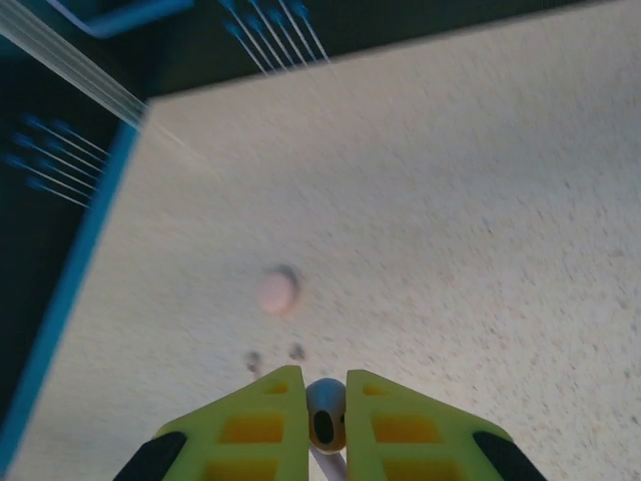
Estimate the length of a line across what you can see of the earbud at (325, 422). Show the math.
Real span: about 1.6 cm
Edges: (325, 378), (325, 453)
Apparent span = 453 - 378 = 75 px
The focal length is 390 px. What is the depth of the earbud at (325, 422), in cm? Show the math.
Distance = focal length * real span / apparent span = 390 * 1.6 / 75 = 8.3 cm
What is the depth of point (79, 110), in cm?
69.9
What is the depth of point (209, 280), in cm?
51.3
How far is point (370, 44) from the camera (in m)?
0.528
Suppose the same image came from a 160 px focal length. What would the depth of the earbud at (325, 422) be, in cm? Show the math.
Distance = focal length * real span / apparent span = 160 * 1.6 / 75 = 3.4 cm
